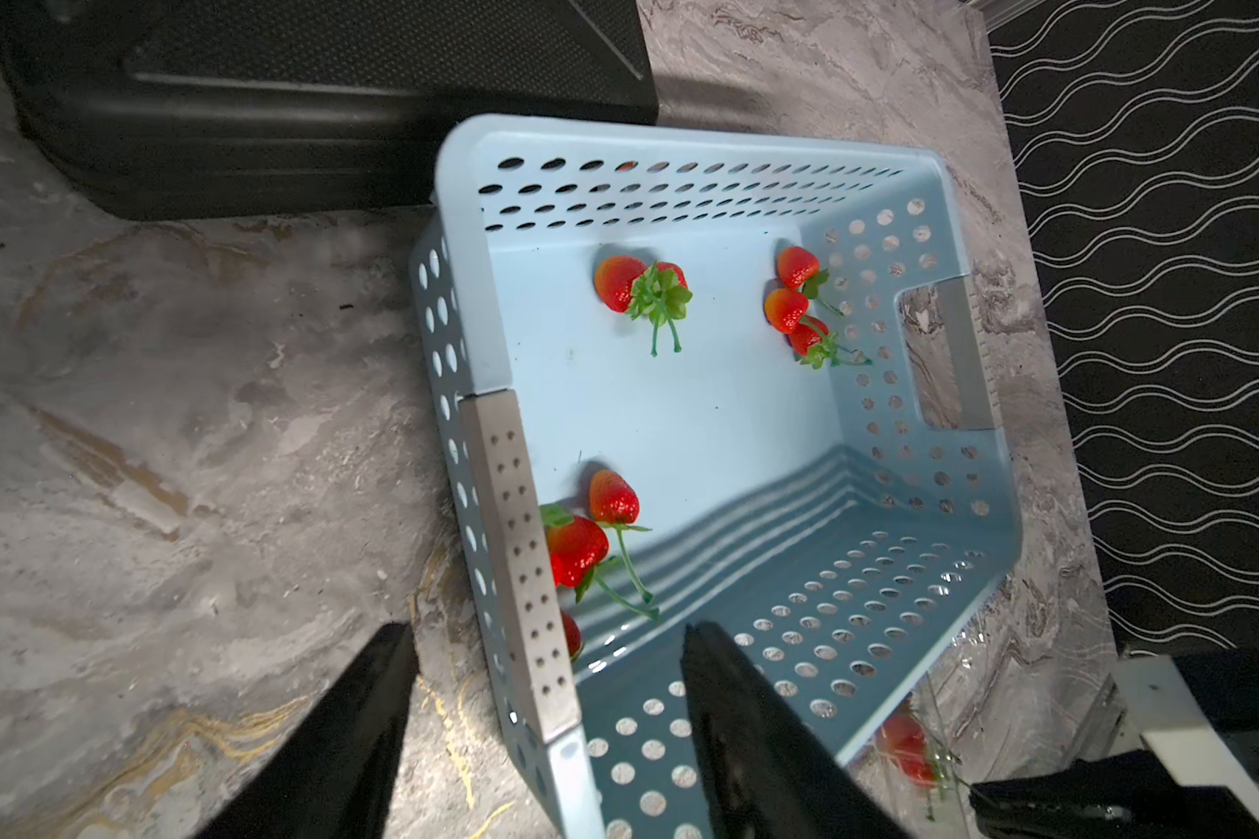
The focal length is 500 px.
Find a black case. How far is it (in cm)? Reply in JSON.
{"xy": [223, 85], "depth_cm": 11.4}
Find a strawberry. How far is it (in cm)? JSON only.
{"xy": [783, 306], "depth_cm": 30.2}
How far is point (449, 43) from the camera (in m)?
0.144
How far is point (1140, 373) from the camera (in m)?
0.554
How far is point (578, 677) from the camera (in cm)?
21.4
